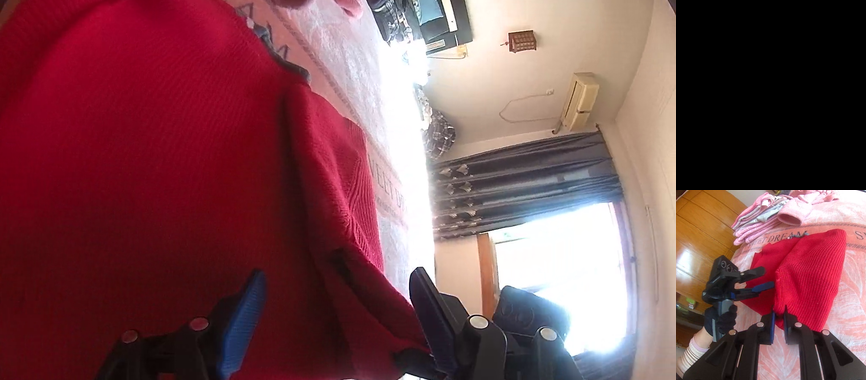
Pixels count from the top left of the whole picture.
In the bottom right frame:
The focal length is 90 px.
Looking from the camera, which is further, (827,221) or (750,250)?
(750,250)

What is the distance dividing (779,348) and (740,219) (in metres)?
0.692

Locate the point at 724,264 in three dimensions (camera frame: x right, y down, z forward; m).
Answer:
(-0.120, -0.052, 0.204)

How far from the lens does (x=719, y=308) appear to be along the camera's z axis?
176mm

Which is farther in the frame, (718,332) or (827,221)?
(827,221)

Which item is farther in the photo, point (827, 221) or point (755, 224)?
point (755, 224)

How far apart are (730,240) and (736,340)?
1900 mm

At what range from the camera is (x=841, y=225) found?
0.580 ft

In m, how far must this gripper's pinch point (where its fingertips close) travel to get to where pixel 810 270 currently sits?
0.081

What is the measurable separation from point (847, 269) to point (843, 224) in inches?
7.31

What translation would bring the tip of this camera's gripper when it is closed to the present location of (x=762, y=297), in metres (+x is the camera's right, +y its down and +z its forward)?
(-0.038, -0.003, 0.128)

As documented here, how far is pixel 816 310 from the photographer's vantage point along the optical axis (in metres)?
0.119

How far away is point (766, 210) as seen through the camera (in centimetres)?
36.1

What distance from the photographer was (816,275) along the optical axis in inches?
5.06

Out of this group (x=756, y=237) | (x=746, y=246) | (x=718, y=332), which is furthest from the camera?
(x=746, y=246)

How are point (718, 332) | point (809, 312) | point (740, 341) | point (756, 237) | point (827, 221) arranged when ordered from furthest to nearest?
1. point (756, 237)
2. point (827, 221)
3. point (718, 332)
4. point (809, 312)
5. point (740, 341)

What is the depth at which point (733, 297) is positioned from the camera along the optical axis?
20.8 cm

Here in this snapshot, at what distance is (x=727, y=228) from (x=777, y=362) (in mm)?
2032

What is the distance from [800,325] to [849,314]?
0.393ft

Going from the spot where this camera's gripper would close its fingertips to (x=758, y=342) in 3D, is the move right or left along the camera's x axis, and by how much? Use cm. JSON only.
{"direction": "left", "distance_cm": 2.4}

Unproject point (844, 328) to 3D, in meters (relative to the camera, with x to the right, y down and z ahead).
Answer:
(0.129, 0.079, 0.106)

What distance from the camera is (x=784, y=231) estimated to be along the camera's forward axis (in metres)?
0.358

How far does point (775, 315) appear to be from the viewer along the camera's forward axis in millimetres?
106

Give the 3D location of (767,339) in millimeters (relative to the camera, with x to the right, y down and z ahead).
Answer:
(-4, 48, 68)

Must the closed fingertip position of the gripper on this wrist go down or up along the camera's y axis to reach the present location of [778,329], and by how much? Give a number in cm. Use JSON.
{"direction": "down", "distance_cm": 7.1}

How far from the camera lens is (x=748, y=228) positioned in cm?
45.6

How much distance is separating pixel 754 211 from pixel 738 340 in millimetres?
561
